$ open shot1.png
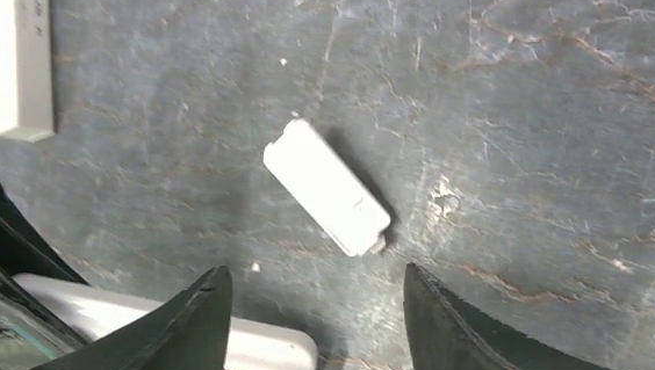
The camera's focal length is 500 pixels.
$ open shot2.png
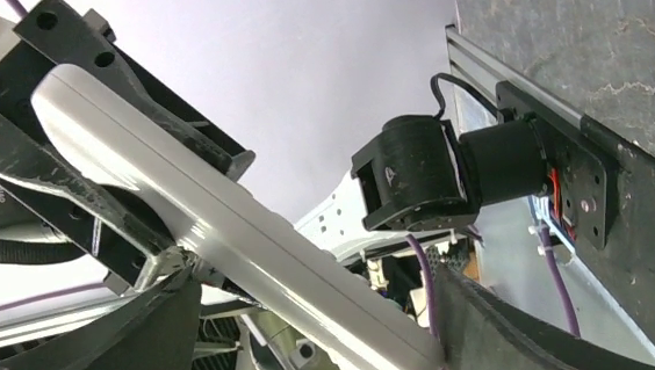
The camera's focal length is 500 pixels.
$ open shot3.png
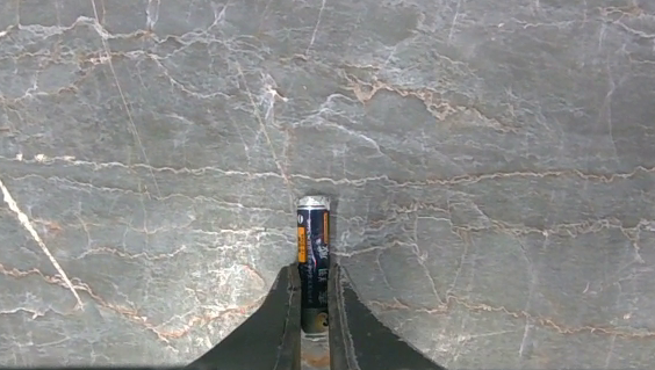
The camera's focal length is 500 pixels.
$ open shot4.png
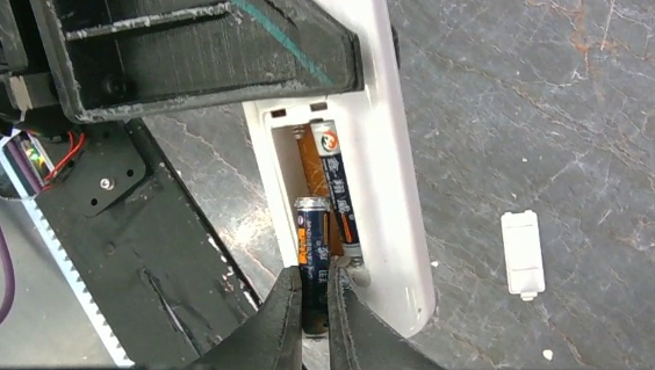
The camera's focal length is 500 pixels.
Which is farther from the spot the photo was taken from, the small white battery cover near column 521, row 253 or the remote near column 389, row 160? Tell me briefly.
The small white battery cover is the more distant one.

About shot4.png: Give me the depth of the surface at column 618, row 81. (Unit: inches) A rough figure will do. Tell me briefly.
Close to 14 inches.

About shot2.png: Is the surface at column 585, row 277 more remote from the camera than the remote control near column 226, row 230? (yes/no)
yes

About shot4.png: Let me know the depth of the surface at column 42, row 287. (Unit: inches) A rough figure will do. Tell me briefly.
The camera is 16 inches from the surface at column 42, row 287.

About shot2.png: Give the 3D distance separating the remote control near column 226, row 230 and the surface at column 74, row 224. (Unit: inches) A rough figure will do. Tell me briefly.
About 4 inches.

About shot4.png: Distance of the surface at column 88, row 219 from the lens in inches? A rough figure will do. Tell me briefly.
Maybe 16 inches.

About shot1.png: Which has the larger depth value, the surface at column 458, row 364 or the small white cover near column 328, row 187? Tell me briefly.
the small white cover near column 328, row 187

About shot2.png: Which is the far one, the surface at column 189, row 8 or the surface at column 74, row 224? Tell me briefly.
The surface at column 189, row 8 is deeper.

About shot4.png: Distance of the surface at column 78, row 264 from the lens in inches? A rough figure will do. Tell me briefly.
The depth is 16 inches.

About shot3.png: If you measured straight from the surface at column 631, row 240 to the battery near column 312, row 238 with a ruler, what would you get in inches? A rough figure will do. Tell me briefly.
That's roughly 4 inches.

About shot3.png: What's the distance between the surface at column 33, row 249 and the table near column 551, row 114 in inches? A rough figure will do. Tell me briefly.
Just about 7 inches.

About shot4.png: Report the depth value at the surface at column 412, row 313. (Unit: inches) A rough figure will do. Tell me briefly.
The surface at column 412, row 313 sits about 6 inches away.

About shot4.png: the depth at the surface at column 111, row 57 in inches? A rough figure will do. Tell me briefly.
6 inches, roughly.

